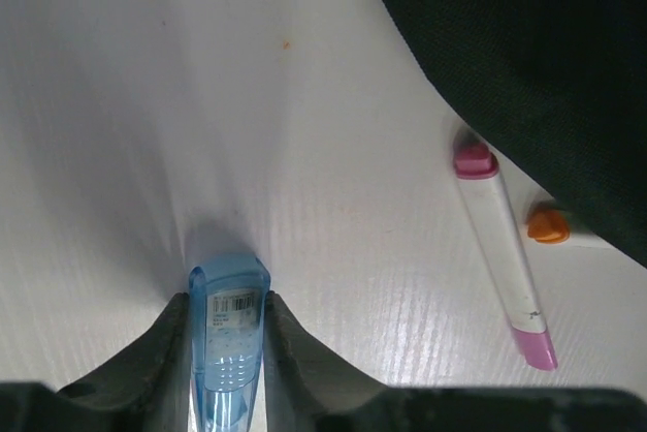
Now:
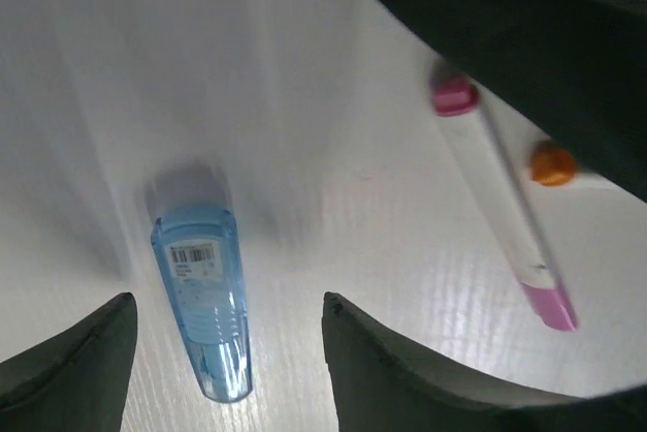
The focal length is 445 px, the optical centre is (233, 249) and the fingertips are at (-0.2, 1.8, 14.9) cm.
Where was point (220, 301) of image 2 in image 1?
[246, 348]
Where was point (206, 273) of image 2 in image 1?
[241, 321]
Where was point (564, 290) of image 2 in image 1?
[549, 335]
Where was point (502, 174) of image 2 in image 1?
[510, 232]
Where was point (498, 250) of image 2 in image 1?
[495, 297]
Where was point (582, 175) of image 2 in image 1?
[575, 234]
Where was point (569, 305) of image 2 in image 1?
[551, 348]
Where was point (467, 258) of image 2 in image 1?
[467, 305]
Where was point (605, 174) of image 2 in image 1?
[607, 238]
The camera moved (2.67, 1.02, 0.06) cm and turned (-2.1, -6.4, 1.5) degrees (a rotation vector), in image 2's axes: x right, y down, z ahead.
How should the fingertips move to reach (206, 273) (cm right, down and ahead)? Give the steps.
In image 1: (241, 321)
Lens distortion: small
Without the rotation = (241, 321) rotated by (2.1, 6.4, -1.5) degrees = (293, 304)
Shift in x = 293 − 206 = 87 px
Pixels from centre = 293 − 233 = 60 px
Depth = (focal length × move right − pixels from centre × move ahead) ÷ shift = (445 × 2.67 − 60 × 0.06) ÷ 87 = (1188.15 − 3.6) ÷ 87 = 1184.55 ÷ 87 = 13.6 cm
Right of the camera = (x − centre x) × depth ÷ focal length = (206 − 233) × 13.6 ÷ 445 = -0.8 cm
Down from the camera = (y − centre y) × depth ÷ focal length = (273 − 249) × 13.6 ÷ 445 = 0.7 cm
From the fingertips = (right, down, depth) − fingertips = (-0.8, 0.7, 13.6) − (-0.2, 1.8, 14.9) = (-0.6, -1.1, -1.3) cm
Would the fingertips close on that exact spot? maybe
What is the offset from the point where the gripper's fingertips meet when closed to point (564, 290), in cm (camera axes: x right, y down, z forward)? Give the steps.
In image 1: (549, 335)
Lens distortion: small
Without the rotation = (549, 335) rotated by (2.1, 6.4, -1.5) degrees = (630, 316)
Shift in x = 630 − 564 = 66 px
Pixels from centre = 630 − 233 = 397 px
Depth = (focal length × move right − pixels from centre × move ahead) ÷ shift = (445 × 2.67 − 397 × 0.06) ÷ 66 = (1188.15 − 23.82) ÷ 66 = 1164.33 ÷ 66 = 17.6 cm
Right of the camera ≈ 13.3 cm
Down from the camera ≈ 1.6 cm
From the fingertips = (right, down, depth) − fingertips = (13.3, 1.6, 17.6) − (-0.2, 1.8, 14.9) = (13.5, -0.2, 2.7) cm
Would the fingertips close on that exact spot? no
